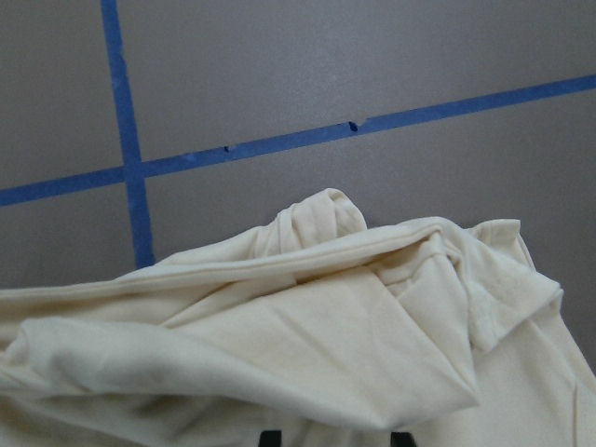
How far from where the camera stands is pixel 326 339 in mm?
168

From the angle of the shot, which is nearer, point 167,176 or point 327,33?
point 167,176

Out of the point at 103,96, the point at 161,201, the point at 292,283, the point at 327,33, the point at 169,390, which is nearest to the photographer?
the point at 169,390

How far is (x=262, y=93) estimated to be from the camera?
259 mm

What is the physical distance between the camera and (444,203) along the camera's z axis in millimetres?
238

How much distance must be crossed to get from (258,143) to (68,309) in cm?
12.8

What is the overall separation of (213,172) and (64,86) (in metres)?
0.108

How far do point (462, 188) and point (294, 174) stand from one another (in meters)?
0.094

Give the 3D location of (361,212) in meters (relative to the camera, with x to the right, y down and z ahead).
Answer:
(0.034, -0.005, 0.233)

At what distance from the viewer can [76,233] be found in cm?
22.2

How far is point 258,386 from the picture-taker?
157 mm

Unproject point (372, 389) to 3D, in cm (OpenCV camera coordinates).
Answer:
(2.7, 6.2, 15.9)

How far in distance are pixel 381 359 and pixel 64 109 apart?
0.221 meters

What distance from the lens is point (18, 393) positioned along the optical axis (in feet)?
0.544

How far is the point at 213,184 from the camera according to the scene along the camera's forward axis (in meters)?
0.235

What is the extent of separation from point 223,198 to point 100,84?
107 mm

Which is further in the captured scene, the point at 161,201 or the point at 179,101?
the point at 179,101

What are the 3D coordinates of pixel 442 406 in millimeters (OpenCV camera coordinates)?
(53, 68, 158)

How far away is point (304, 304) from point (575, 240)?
6.31 inches

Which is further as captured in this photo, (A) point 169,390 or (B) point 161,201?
(B) point 161,201

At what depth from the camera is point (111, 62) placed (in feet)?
0.862

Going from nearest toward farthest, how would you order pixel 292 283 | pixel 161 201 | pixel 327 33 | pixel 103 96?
pixel 292 283 < pixel 161 201 < pixel 103 96 < pixel 327 33

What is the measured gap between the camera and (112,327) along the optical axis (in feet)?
0.553
